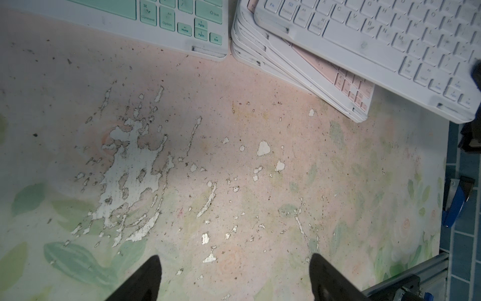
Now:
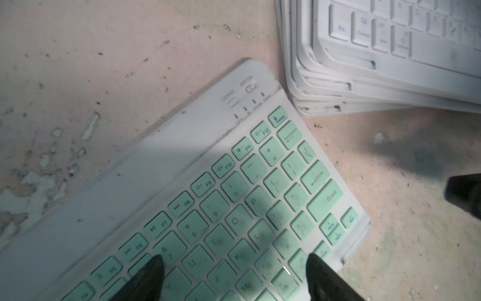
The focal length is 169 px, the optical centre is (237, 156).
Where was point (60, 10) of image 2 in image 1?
[143, 28]
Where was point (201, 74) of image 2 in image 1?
[217, 70]
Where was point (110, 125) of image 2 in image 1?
[172, 95]
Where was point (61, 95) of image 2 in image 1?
[146, 77]
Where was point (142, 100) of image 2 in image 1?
[188, 83]
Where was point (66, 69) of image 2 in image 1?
[147, 62]
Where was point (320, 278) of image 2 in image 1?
on the gripper
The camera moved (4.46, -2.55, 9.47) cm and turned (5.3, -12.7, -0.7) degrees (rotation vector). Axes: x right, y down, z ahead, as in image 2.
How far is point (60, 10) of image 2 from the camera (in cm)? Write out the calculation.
Same point in image 1: (143, 28)
Lens distortion: small, but non-square pixels can throw off triangulation
Depth by eye ~ 8.9 cm
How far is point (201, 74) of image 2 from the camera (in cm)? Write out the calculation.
Same point in image 1: (217, 70)
Lens distortion: small, but non-square pixels can throw off triangulation
Depth by eye ~ 10.5 cm
